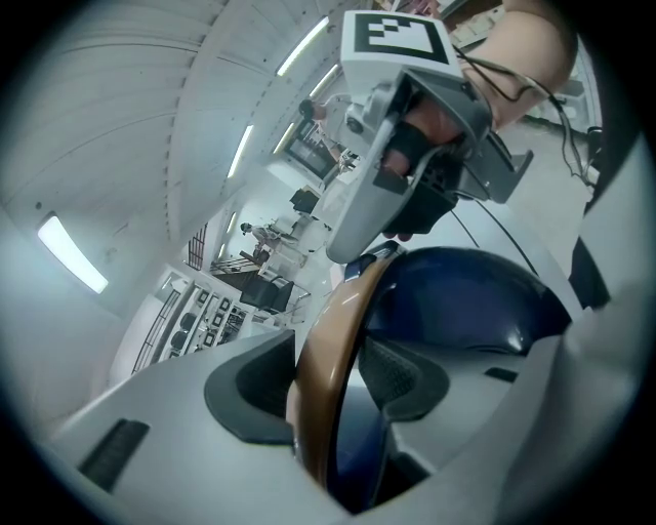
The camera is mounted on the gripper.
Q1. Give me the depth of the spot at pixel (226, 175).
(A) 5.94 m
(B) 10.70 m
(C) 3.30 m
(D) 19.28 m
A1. (C) 3.30 m

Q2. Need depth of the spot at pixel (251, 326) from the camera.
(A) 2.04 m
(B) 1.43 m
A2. (A) 2.04 m

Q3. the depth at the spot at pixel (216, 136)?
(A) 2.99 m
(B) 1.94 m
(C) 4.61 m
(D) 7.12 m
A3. (B) 1.94 m

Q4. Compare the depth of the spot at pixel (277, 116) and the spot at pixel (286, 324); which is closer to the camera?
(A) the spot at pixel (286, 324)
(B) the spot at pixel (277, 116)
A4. (A) the spot at pixel (286, 324)

